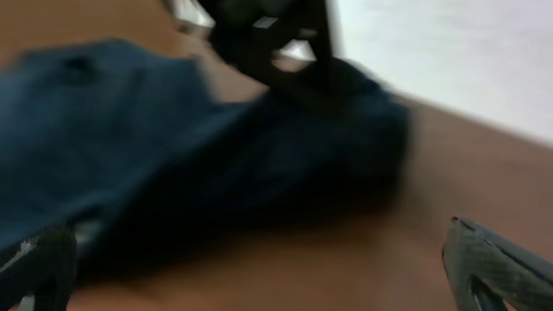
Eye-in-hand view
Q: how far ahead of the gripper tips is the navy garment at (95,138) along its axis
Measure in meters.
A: 0.355 m along the approach axis.
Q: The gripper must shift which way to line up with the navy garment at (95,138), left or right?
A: Easy: left.
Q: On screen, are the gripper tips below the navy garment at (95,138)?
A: Yes.
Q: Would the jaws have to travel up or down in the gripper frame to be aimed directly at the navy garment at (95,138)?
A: The gripper should go down.
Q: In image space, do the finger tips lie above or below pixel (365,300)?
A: The finger tips appear above pixel (365,300) in the photo.
